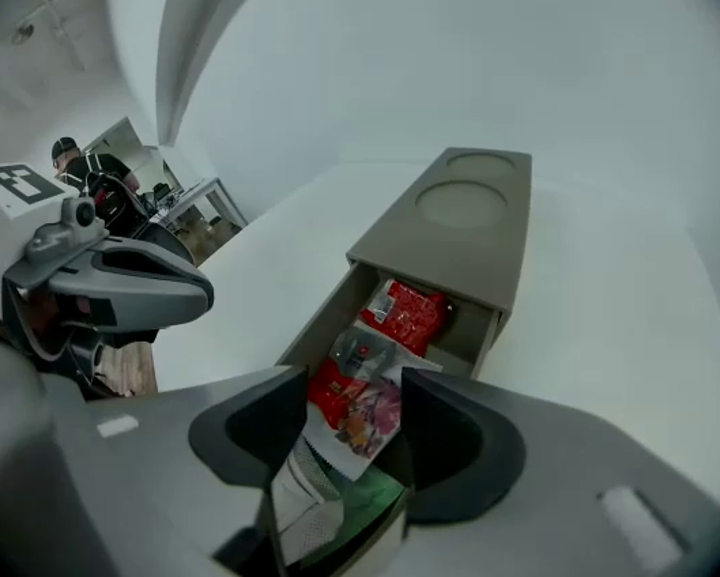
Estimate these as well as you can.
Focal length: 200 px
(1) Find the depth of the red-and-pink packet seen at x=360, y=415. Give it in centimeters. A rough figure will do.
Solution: The camera is 12 cm from the red-and-pink packet seen at x=360, y=415.
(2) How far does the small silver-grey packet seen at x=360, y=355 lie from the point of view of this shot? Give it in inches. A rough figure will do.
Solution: Looks like 6 in.
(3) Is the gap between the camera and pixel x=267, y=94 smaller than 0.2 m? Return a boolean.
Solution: false
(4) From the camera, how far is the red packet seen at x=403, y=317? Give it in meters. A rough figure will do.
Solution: The red packet seen at x=403, y=317 sits about 0.16 m away.
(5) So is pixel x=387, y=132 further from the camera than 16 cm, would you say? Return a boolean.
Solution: true
